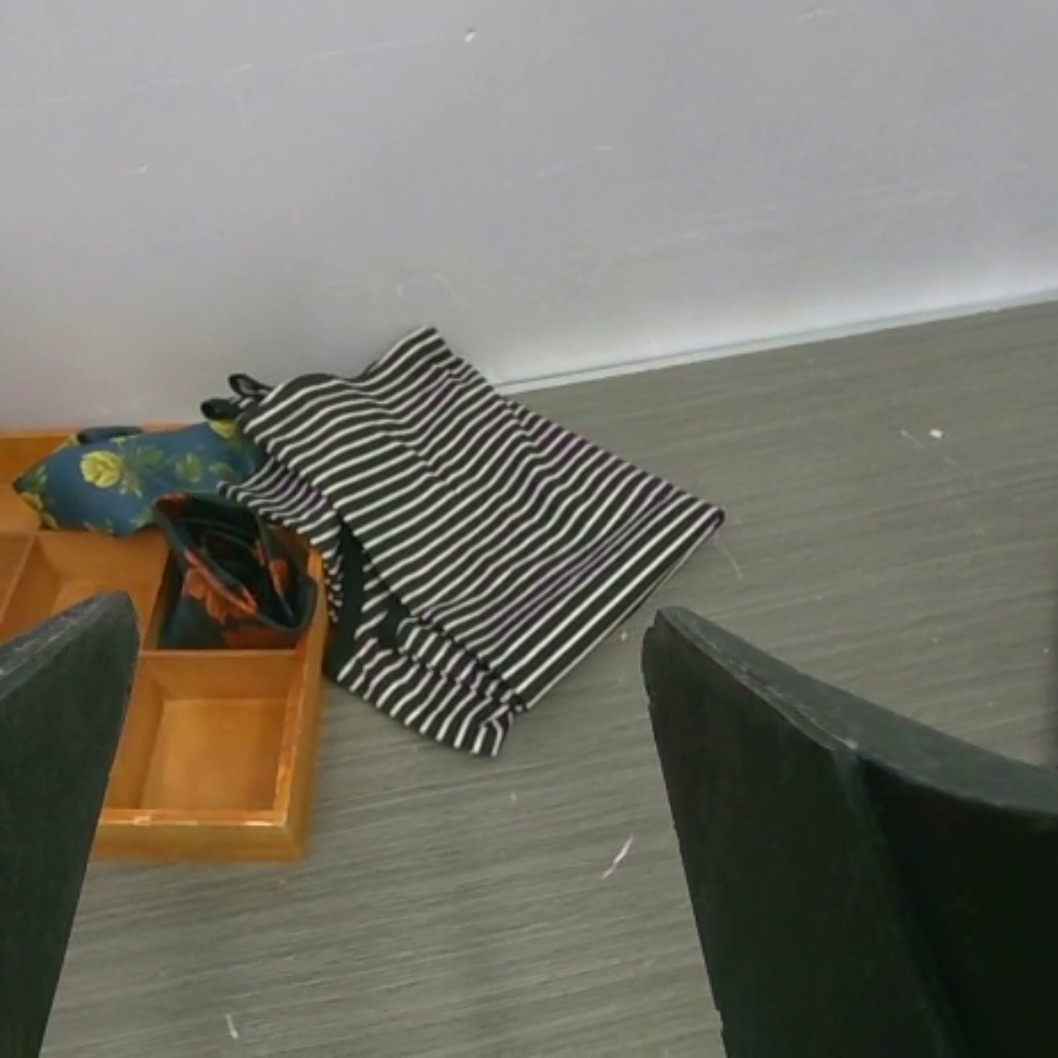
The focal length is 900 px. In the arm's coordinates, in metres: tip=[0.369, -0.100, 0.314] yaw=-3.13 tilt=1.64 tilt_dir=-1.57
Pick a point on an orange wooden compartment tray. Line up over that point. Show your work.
Orange wooden compartment tray: at (210, 778)
Where the gripper would land: (459, 1054)
Offset right in the picture ≈ -0.121 m
Offset up in the picture ≈ 0.124 m
Picture right, in the arm's axes = (cos(yaw), sin(yaw)) = (cos(-3.13), sin(-3.13)) = (-1.000, -0.012)
Picture up, in the arm's axes = (-sin(yaw), cos(yaw)) = (0.012, -1.000)
Move = offset right * picture right + offset up * picture up = -0.121 * (-1.000, -0.012) + 0.124 * (0.012, -1.000) = (0.122, -0.123) m
New position = tip + move = (0.369, -0.100) + (0.122, -0.123) = (0.491, -0.223) m
Length of the move = sqrt(0.122^2 + (-0.123)^2) = 0.173 m
Already lined up (within 0.02 m)? 0.173 >= 0.02, so no
